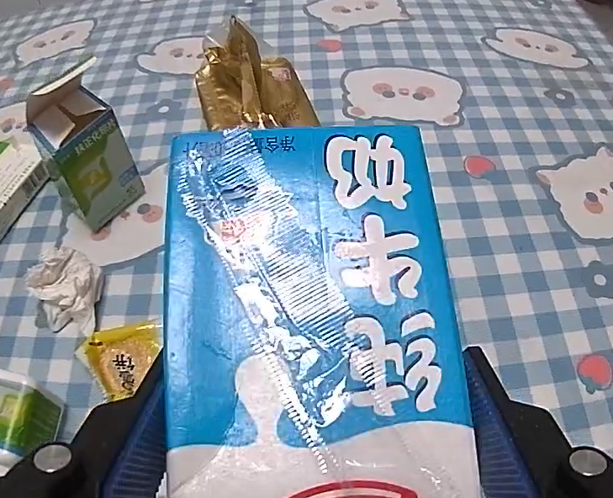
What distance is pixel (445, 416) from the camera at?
approximately 9.9 cm
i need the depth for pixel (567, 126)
approximately 37.7 cm
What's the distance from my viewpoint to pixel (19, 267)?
approximately 31.5 cm
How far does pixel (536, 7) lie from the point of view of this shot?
approximately 50.9 cm
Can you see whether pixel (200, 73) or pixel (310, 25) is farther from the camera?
pixel (310, 25)
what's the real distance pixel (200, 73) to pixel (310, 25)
approximately 14.1 cm
